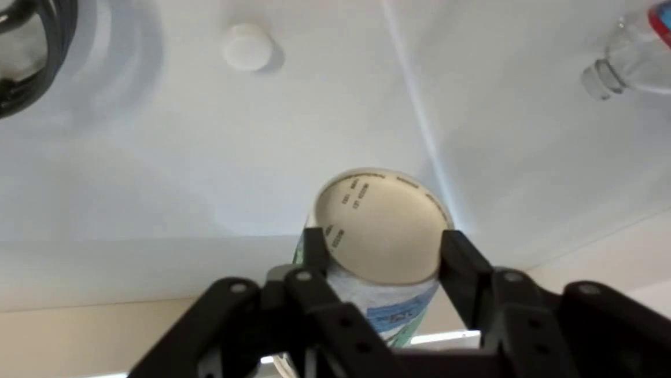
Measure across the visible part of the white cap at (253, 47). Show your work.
Physical size: about 2.9 cm
Opposite edges: (222, 47), (275, 47)
Size in pixels = 275 - 222 = 53 px
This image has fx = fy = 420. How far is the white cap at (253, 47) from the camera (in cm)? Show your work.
Depth = focal length * physical size / size in pixels = 420 * 2.9 / 53 = 23.0 cm
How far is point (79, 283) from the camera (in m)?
0.56
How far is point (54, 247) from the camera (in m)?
0.45
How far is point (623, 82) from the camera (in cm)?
27.3
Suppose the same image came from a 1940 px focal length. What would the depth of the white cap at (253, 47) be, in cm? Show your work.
Depth = focal length * physical size / size in pixels = 1940 * 2.9 / 53 = 106.2 cm
